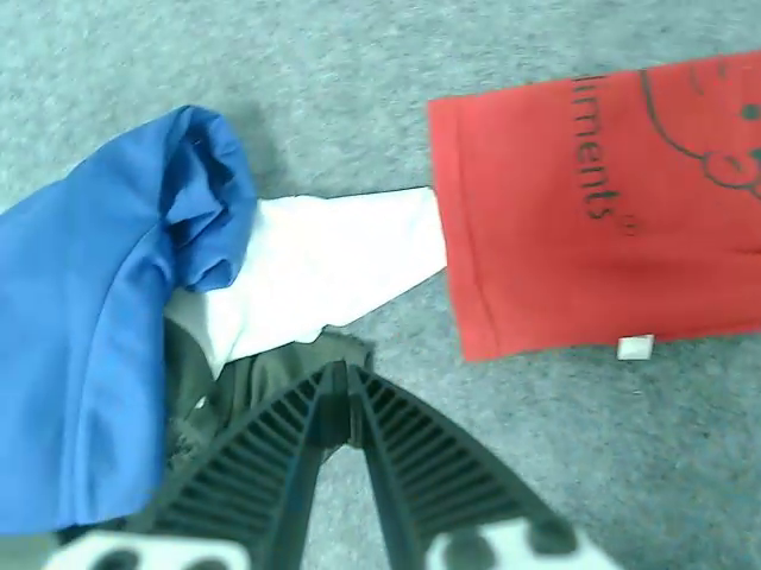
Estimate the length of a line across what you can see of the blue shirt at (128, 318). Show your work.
Real span ≈ 17.7 cm
Opposite edges: (128, 132), (128, 513)
Apparent span = 513 - 132 = 381 px
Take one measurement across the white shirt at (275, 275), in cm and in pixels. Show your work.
Real span ≈ 15.3 cm
Opposite edges: (174, 321), (436, 202)
Apparent span = √((436 - 174)² + (321 - 202)²) = 288 px
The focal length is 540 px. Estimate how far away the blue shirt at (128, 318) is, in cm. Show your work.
Distance from the camera = focal length · real span / apparent span = 540 · 17.7 / 381 = 25.1 cm
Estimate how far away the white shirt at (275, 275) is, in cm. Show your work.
Distance from the camera = focal length · real span / apparent span = 540 · 15.3 / 288 = 28.7 cm
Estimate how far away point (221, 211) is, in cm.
27.9
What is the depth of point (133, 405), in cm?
23.4
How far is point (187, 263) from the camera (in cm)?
26.8
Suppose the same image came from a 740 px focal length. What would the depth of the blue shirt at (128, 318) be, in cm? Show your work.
Distance from the camera = focal length · real span / apparent span = 740 · 17.7 / 381 = 34.4 cm
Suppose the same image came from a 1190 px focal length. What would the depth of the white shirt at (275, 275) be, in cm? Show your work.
Distance from the camera = focal length · real span / apparent span = 1190 · 15.3 / 288 = 63.2 cm
